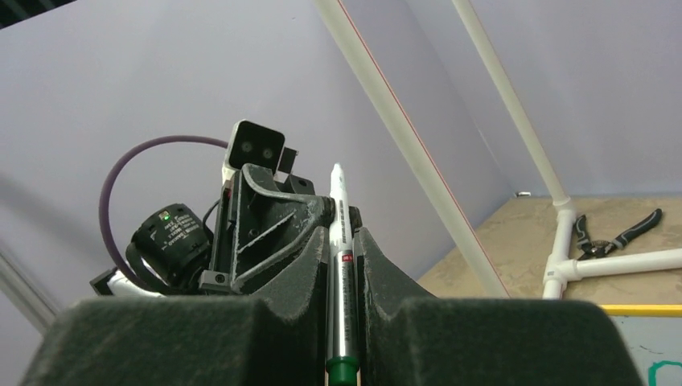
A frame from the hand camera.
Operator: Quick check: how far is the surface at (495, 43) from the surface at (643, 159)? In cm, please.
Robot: 37.1 cm
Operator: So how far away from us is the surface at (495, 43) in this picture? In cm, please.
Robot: 76.1 cm
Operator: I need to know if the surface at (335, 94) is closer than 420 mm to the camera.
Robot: no
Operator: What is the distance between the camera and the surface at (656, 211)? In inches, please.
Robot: 22.6 in
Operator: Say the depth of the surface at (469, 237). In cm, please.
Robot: 40.0 cm
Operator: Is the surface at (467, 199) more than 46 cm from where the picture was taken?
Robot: yes
